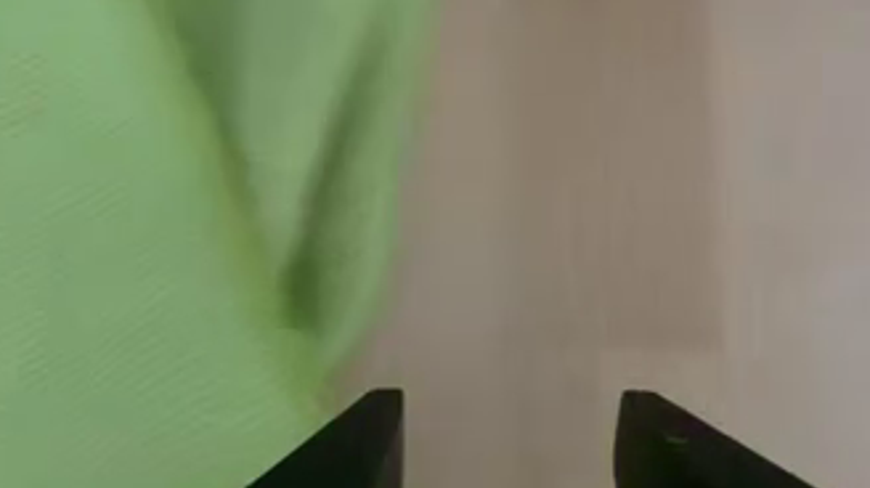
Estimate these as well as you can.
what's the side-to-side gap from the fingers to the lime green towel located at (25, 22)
Left by 89 mm.

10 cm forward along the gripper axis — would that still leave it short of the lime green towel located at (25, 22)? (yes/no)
No.

